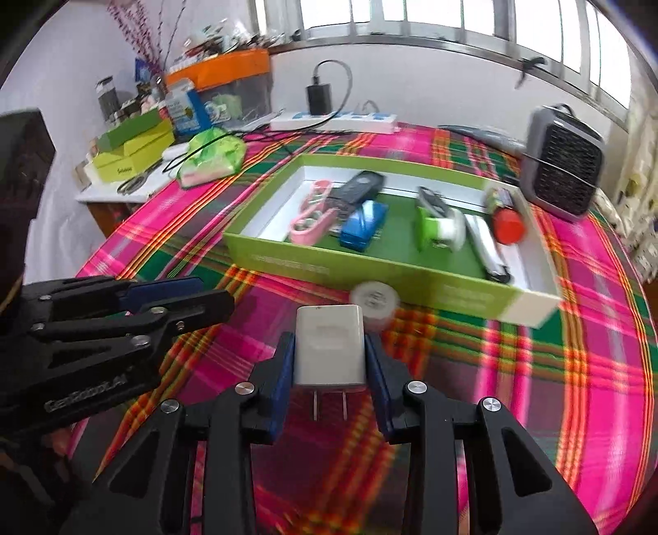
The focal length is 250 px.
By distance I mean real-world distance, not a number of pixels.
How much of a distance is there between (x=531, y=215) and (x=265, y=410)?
23.6 centimetres

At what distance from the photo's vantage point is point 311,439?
110 mm

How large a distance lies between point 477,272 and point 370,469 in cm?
15.5

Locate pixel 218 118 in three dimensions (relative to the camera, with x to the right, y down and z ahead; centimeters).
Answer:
(-28.9, -42.0, 53.5)

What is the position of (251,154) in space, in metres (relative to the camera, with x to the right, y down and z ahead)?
(-0.124, -0.201, 0.369)

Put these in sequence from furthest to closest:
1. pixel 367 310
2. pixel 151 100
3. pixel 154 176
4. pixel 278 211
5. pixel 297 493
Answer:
pixel 151 100 > pixel 154 176 > pixel 278 211 > pixel 367 310 > pixel 297 493

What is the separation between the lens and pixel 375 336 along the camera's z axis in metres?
0.110

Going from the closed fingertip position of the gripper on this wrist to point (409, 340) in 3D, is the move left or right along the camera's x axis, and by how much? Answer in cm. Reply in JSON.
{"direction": "right", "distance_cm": 4.8}

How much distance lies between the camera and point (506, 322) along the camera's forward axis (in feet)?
0.458

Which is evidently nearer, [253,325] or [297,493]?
[297,493]

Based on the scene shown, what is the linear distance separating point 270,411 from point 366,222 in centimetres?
15.6

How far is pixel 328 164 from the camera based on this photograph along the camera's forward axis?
0.835ft

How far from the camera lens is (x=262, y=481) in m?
0.095

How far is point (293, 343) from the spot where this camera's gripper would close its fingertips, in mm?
27

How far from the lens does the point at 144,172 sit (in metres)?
0.415

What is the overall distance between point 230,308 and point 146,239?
0.683 ft

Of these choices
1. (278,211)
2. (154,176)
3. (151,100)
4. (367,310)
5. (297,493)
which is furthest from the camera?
(151,100)

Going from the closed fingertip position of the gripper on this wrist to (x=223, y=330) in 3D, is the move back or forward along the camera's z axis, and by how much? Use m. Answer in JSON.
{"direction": "forward", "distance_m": 0.029}

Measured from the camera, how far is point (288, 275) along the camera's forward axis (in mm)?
179

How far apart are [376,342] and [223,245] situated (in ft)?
0.561

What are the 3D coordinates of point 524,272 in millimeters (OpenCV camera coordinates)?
(165, -3, 164)

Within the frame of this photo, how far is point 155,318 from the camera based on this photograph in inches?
3.35

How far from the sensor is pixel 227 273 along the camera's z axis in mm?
193

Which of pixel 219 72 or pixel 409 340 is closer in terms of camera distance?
pixel 409 340

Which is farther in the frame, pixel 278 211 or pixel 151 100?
pixel 151 100

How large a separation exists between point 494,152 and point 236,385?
50.9 cm

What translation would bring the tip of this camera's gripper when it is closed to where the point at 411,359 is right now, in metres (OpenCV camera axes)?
(0.047, 0.011, 0.006)
